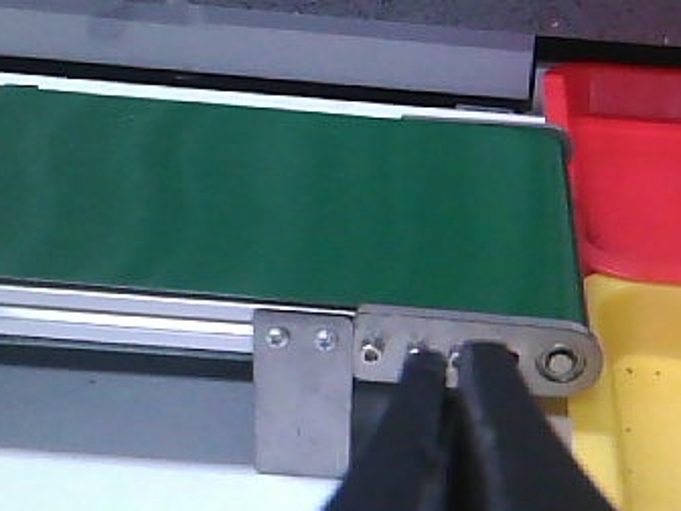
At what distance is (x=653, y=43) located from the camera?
1.897ft

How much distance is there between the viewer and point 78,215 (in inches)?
14.81

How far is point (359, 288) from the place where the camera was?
1.111ft

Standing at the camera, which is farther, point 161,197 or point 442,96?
point 442,96

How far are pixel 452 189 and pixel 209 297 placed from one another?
0.380 feet

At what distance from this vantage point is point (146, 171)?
0.408 meters

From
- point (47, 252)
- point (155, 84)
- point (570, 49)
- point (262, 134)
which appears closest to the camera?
point (47, 252)

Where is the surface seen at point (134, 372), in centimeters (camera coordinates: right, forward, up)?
(-7.9, 41.0, -4.5)

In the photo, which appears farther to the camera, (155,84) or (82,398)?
(155,84)

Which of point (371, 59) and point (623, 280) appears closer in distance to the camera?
point (623, 280)

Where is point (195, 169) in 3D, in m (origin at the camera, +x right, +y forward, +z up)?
(-0.058, 0.409, 0.035)

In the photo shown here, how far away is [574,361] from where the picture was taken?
0.323 m

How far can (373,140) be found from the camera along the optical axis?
43.7 centimetres

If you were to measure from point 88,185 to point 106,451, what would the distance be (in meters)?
0.099

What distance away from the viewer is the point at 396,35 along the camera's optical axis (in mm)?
620

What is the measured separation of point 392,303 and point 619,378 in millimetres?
120

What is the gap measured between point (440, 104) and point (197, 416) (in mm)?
325

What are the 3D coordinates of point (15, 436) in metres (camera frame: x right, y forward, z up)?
(-0.114, 0.382, -0.063)

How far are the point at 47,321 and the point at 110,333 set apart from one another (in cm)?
2.0

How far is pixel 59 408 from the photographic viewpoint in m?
0.394

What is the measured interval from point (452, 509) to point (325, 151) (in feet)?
1.134

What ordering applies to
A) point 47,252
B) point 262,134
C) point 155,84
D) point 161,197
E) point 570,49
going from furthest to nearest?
1. point 155,84
2. point 570,49
3. point 262,134
4. point 161,197
5. point 47,252

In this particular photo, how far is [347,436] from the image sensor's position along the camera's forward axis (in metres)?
0.352
